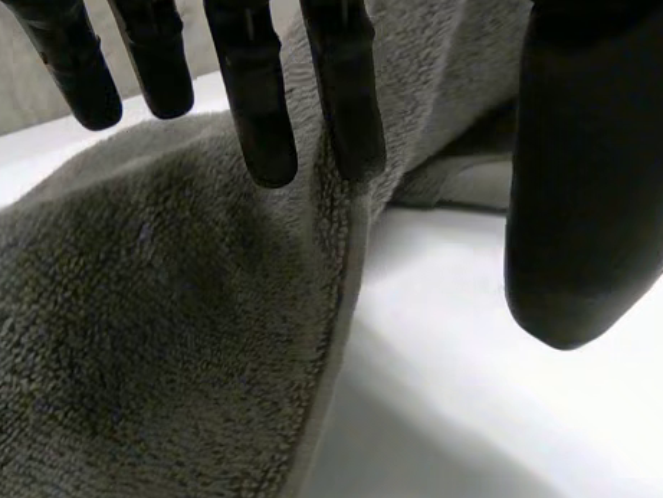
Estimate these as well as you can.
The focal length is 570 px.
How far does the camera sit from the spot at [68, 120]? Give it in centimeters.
64.2

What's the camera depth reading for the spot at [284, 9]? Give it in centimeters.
77.1

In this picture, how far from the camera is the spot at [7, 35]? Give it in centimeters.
61.4

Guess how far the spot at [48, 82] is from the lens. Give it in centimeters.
64.9

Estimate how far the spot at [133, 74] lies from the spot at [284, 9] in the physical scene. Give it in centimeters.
22.2

